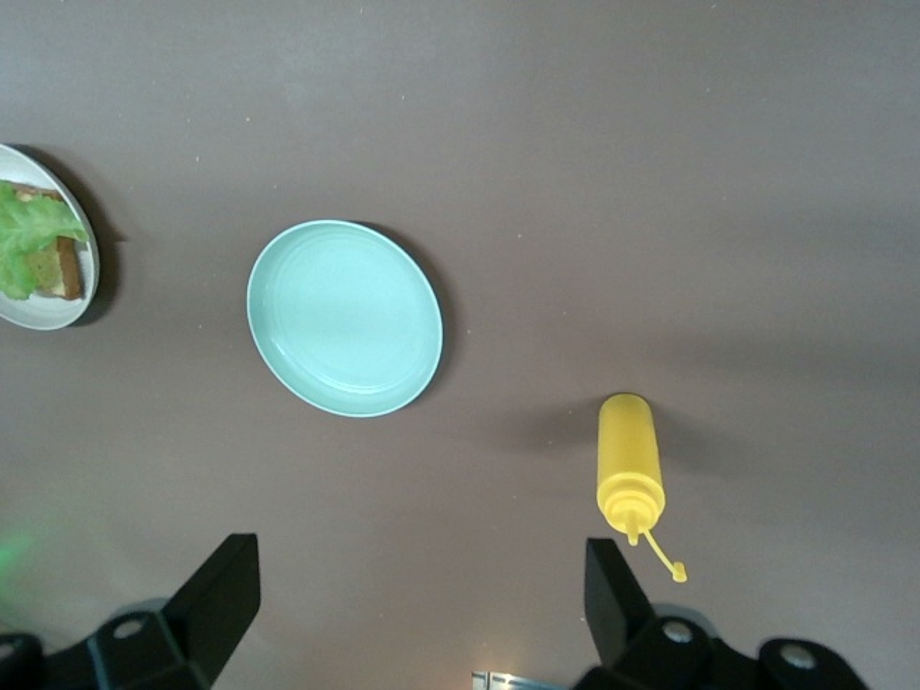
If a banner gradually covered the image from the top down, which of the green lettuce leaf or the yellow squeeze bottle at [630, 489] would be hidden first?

the green lettuce leaf

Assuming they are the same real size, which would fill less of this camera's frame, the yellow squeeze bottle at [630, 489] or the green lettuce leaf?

the green lettuce leaf

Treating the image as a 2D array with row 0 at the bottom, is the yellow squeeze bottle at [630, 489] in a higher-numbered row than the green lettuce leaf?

no

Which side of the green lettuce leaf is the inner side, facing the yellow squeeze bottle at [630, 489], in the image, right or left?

right

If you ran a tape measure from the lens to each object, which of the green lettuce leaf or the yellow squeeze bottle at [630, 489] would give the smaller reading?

the yellow squeeze bottle

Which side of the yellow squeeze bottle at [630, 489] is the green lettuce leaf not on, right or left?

right

